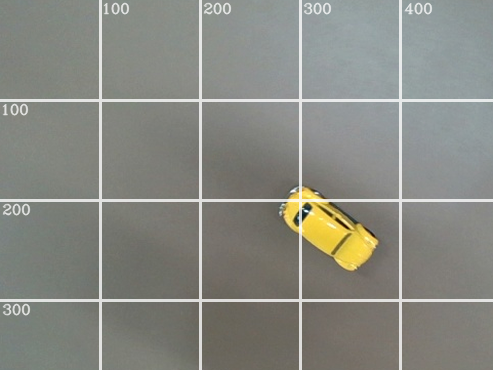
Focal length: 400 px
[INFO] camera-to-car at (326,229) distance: 16 inches
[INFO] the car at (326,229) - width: 2 inches
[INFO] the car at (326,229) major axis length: 4 inches
